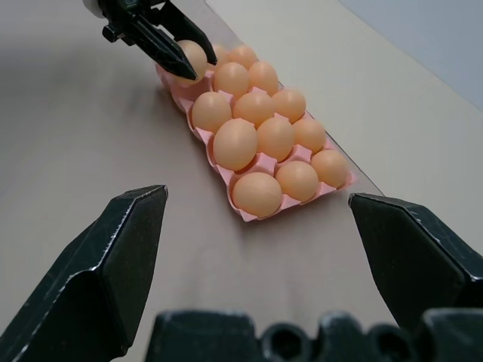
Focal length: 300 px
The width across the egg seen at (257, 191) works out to 4 centimetres.
